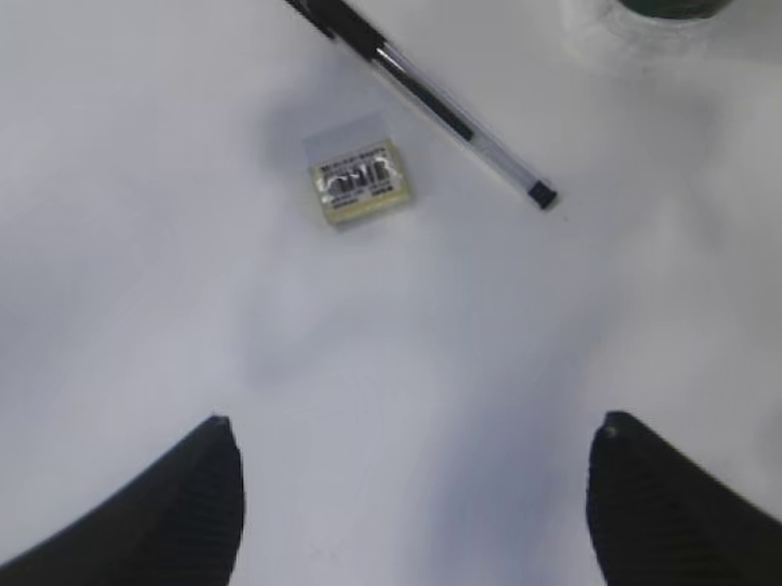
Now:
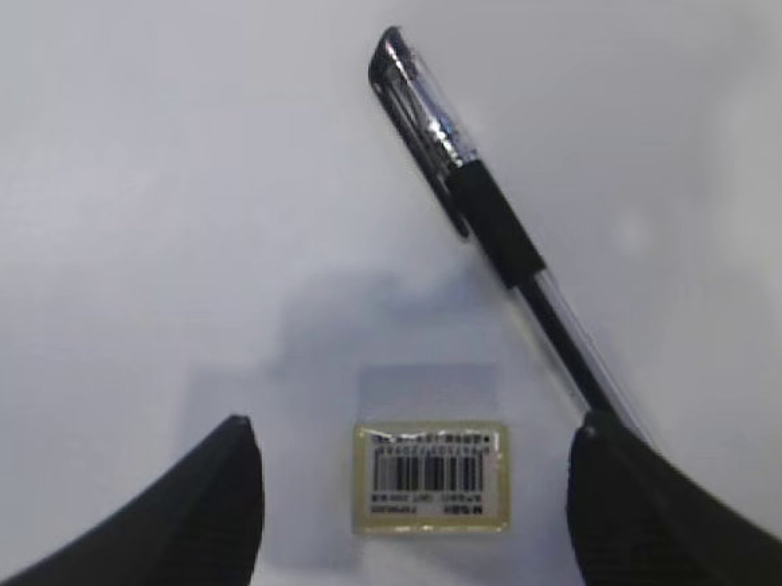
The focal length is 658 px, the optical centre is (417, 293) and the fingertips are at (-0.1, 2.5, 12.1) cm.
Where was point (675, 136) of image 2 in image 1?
out of view
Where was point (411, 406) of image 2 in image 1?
[335, 146]
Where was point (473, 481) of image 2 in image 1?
[382, 174]
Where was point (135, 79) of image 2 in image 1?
out of view
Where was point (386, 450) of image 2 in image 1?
[329, 174]
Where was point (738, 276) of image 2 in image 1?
out of view
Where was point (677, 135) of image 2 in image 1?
out of view
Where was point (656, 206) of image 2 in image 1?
out of view
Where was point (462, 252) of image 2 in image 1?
[335, 49]
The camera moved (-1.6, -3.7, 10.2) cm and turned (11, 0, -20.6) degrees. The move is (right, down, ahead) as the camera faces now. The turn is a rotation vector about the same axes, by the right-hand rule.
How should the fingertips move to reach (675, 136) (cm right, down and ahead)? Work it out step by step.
Same point in image 1: out of view, so can't triangulate
Depth by eye ~ 16.0 cm
Right of the camera = (x - centre x) * depth / focal length = (675 - 417) * 16.0 / 658 = 6.3 cm
Down from the camera = (y - centre y) * depth / focal length = (136 - 293) * 16.0 / 658 = -3.8 cm
Offset = (right, down, depth) - fingertips = (6.3, -3.8, 16.0) - (-0.1, 2.5, 12.1) = (6.4, -6.3, 3.9) cm
Between the fingers? no
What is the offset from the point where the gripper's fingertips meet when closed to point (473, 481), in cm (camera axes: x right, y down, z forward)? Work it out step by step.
Same point in image 1: (382, 174)
Lens distortion: small
With the camera's turn undone = (382, 174) rotated by (-11, 0, 20.6) degrees = (404, 294)
Shift in y = 294 - 481 = -187 px
Pixels from centre = 294 - 293 = 1 px
Depth = (focal length * move down - pixels from centre * move ahead) / shift = (658 * (-3.7) - 1 * 10.2) / (-187) = (-2434.6 - 10.2) / (-187) = -2444.8 / (-187) = 13.1 cm
Right of the camera = (x - centre x) * depth / focal length = (473 - 417) * 13.1 / 658 = 1.1 cm
Down from the camera = (y - centre y) * depth / focal length = (481 - 293) * 13.1 / 658 = 3.7 cm
Offset = (right, down, depth) - fingertips = (1.1, 3.7, 13.1) - (-0.1, 2.5, 12.1) = (1.2, 1.2, 1.0) cm
Between the fingers? maybe
